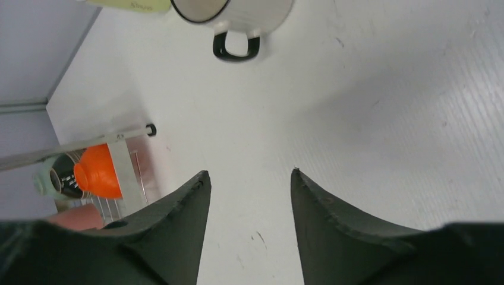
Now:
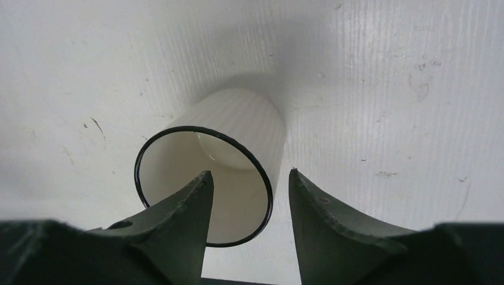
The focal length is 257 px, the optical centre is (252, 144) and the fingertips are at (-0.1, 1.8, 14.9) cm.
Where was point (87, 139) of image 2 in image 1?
[253, 248]
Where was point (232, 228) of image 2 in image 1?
out of view
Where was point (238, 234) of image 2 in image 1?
out of view
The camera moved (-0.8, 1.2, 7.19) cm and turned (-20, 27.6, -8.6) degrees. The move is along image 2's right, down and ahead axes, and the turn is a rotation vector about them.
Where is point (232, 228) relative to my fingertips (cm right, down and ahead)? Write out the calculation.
In image 1: out of view, so can't triangulate
Depth by eye ≈ 15.1 cm
Right of the camera = (x - centre x) × depth / focal length = (232 - 252) × 15.1 / 257 = -1.2 cm
Down from the camera = (y - centre y) × depth / focal length = (228 - 144) × 15.1 / 257 = 4.9 cm
From the fingertips = (right, down, depth) - fingertips = (-1.2, 4.9, 15.1) - (-0.1, 1.8, 14.9) = (-1.1, 3.1, 0.2) cm
Between the fingers? no
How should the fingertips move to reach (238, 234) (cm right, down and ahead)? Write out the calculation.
In image 1: out of view, so can't triangulate
Depth by eye ≈ 14.6 cm
Right of the camera = (x - centre x) × depth / focal length = (238 - 252) × 14.6 / 257 = -0.8 cm
Down from the camera = (y - centre y) × depth / focal length = (234 - 144) × 14.6 / 257 = 5.1 cm
From the fingertips = (right, down, depth) - fingertips = (-0.8, 5.1, 14.6) - (-0.1, 1.8, 14.9) = (-0.7, 3.3, -0.3) cm
Between the fingers? no
